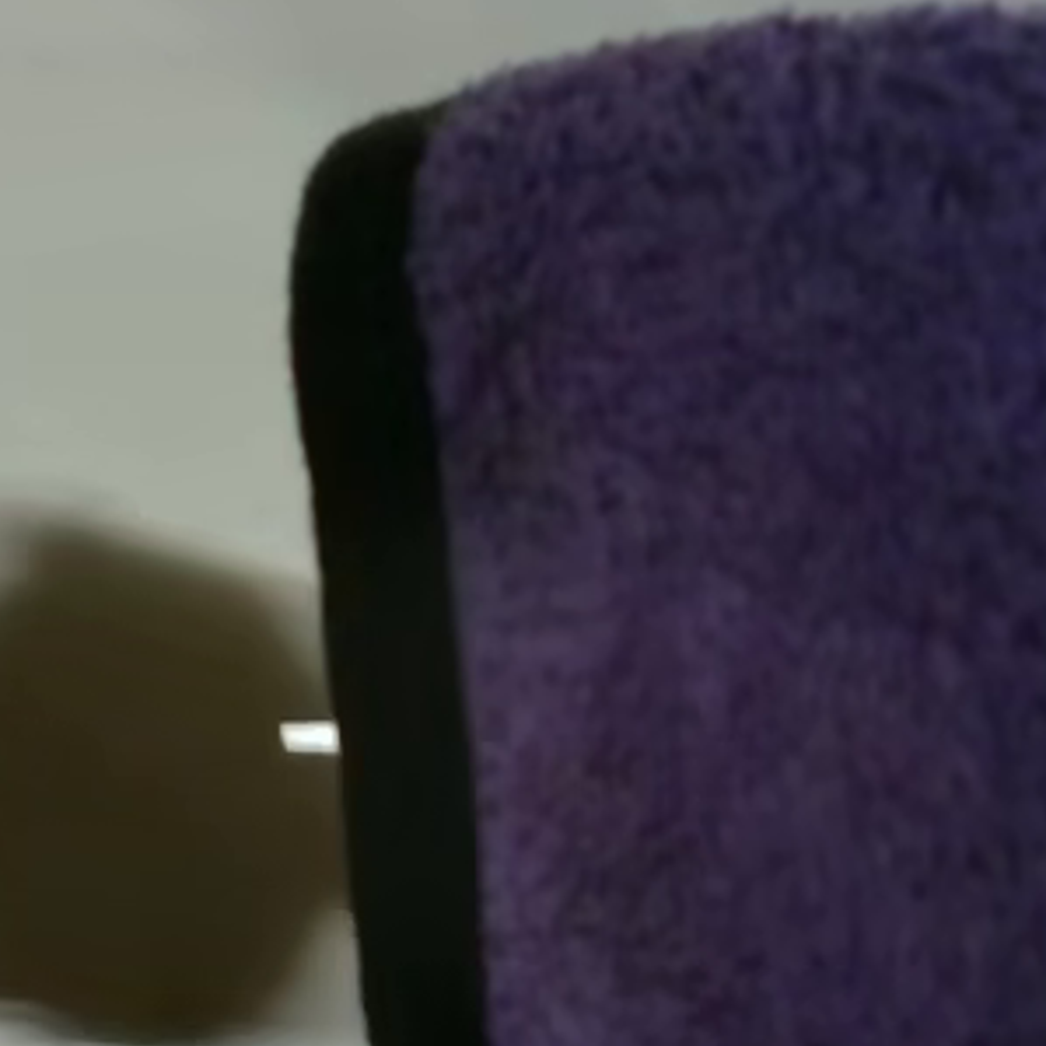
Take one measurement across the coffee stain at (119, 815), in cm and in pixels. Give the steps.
Real span ≈ 4.9 cm
Opposite edges: (86, 525), (146, 1043)
Span in the image = √((146 - 86)² + (1043 - 525)²) = 521 px
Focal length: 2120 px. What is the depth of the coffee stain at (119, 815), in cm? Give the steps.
Distance from the camera = focal length · real span / span in the image = 2120 · 4.9 / 521 = 19.9 cm
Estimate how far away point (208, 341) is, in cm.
19.5
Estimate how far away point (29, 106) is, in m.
0.194
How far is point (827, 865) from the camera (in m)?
0.109
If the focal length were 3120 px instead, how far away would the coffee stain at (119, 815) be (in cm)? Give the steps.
Distance from the camera = focal length · real span / span in the image = 3120 · 4.9 / 521 = 29.3 cm
